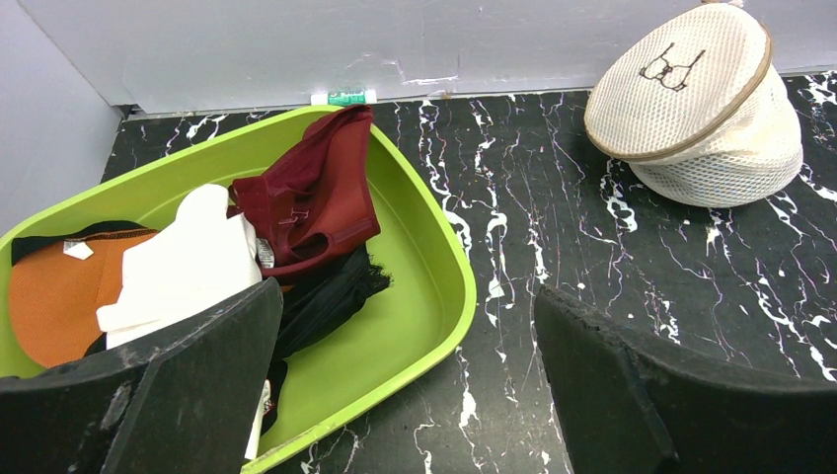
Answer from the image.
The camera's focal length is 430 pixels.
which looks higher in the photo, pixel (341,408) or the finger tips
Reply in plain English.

The finger tips are higher in the photo.

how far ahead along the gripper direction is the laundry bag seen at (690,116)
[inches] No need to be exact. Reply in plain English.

In the gripper's forward direction, the gap from the tips to the laundry bag seen at (690,116) measures 9 inches.

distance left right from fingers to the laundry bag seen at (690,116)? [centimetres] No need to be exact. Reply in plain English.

For the fingers to line up with the laundry bag seen at (690,116), the hand should shift 24 centimetres to the right.

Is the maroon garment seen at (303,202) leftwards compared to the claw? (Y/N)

Y

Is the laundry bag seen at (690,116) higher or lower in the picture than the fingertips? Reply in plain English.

The laundry bag seen at (690,116) is higher in the picture.

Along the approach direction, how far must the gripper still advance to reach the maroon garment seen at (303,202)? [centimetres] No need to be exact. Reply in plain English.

Measured along the approach axis, the fingertips are short of the maroon garment seen at (303,202) by 18 centimetres.

